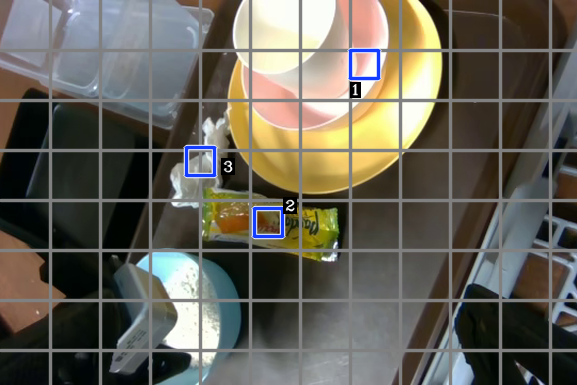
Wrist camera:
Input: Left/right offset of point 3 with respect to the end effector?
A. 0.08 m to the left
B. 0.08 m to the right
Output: A.
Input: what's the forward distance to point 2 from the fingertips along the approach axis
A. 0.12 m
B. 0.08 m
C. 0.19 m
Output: C.
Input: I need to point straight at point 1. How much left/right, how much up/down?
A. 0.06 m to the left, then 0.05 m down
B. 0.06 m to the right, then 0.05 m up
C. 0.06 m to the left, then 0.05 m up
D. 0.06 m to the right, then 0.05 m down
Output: B.
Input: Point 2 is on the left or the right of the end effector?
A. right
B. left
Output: B.
